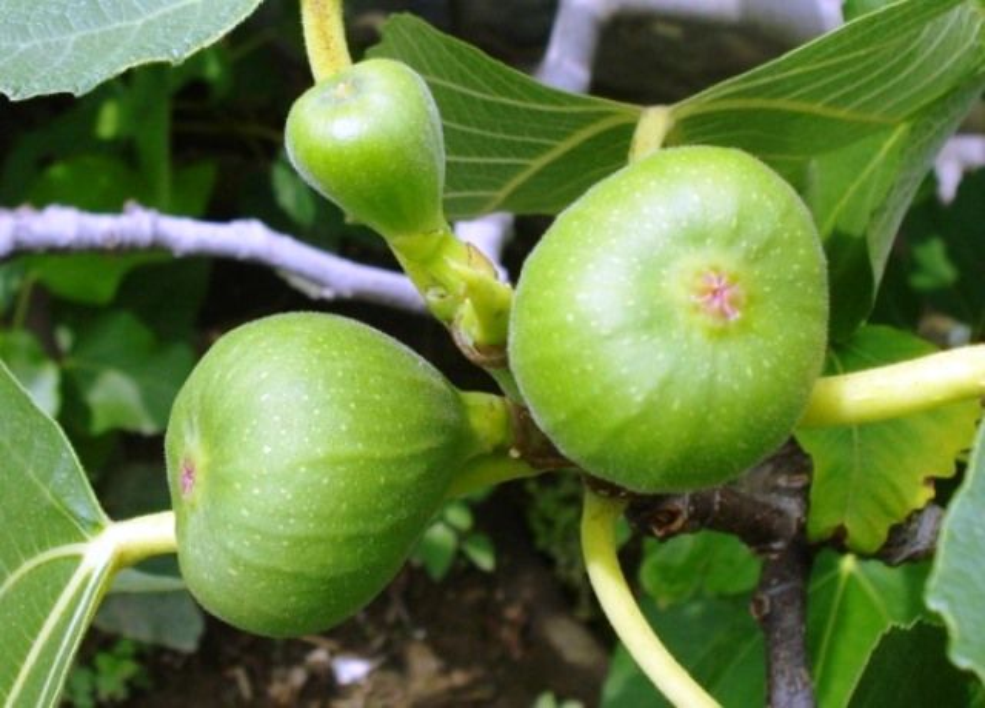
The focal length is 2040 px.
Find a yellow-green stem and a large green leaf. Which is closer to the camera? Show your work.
Yellow-green stem: at (457, 285), depth: about 25.7 cm
Large green leaf: at (510, 126), depth: about 31.5 cm
Comparison: 25.7 < 31.5
Closer: yellow-green stem
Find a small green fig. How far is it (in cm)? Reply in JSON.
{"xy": [673, 319], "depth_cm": 22.6}
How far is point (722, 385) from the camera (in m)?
0.226
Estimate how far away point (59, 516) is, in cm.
28.2
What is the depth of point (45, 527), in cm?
28.1
